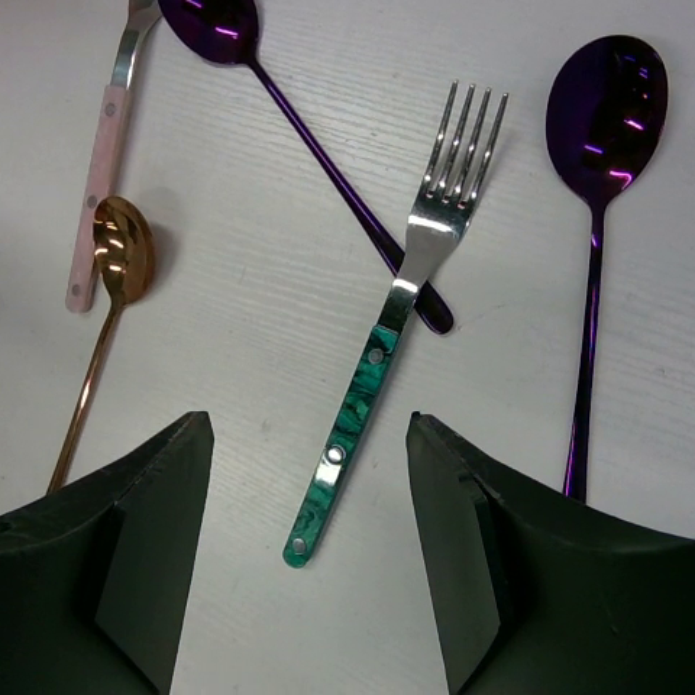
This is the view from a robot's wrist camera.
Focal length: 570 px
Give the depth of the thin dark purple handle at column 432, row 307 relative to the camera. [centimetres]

Roughly 23.5 cm.

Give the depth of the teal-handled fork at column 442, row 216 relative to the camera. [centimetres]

Roughly 23.2 cm.

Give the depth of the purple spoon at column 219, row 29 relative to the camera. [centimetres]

Roughly 25.2 cm.

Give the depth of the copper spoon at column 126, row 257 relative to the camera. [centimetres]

Roughly 26.3 cm.

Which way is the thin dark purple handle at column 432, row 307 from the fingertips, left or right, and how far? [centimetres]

Right: 5.1 cm.

